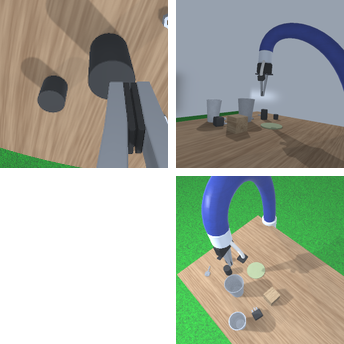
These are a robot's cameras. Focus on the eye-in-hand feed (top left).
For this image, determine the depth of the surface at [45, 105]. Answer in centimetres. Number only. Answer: 22.4
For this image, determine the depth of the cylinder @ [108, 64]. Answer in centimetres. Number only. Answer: 16.6
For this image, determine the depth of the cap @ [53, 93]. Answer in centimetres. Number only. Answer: 21.5
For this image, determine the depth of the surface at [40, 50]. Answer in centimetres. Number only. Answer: 21.9
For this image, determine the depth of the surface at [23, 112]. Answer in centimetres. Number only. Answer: 26.6
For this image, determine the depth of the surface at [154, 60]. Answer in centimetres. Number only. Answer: 21.9
